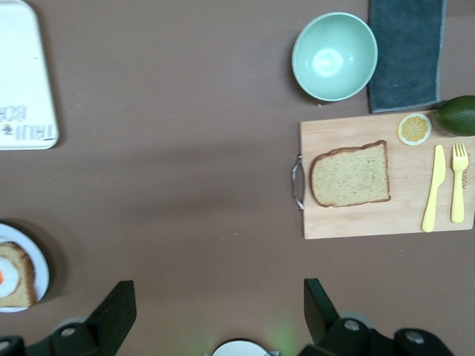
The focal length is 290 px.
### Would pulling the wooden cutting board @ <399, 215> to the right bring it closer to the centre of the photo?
no

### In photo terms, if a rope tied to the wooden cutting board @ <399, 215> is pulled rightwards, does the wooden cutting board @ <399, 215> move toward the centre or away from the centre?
away from the centre

